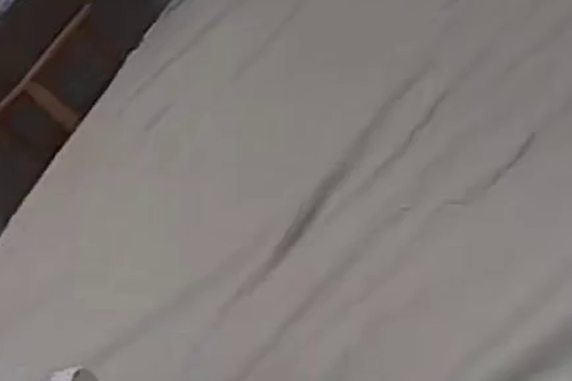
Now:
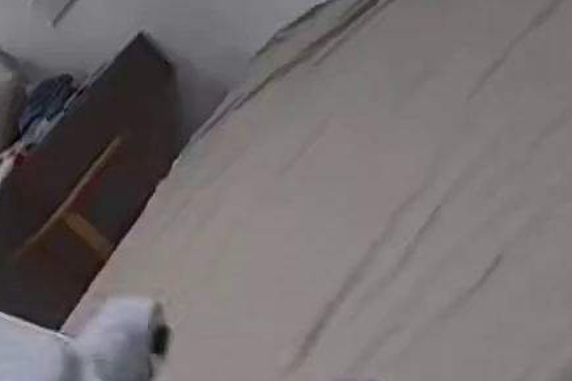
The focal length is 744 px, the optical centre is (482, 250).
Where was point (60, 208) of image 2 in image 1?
[23, 80]
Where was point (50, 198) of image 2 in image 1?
[12, 69]
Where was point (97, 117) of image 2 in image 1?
out of view
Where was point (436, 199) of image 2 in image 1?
[443, 77]
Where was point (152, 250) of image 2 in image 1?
[117, 127]
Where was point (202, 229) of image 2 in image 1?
[172, 104]
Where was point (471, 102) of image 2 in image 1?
out of view
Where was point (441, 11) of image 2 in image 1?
out of view
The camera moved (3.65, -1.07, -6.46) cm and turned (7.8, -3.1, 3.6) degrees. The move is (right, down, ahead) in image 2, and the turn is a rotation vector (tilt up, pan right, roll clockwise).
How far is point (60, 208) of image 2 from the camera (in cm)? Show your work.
Same point in image 1: (23, 80)
Lens distortion: too large to triangulate
Estimated depth ≈ 157.4 cm
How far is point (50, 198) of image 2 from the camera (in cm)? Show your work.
Same point in image 1: (12, 69)
Lens distortion: too large to triangulate
Estimated depth ≈ 157.0 cm
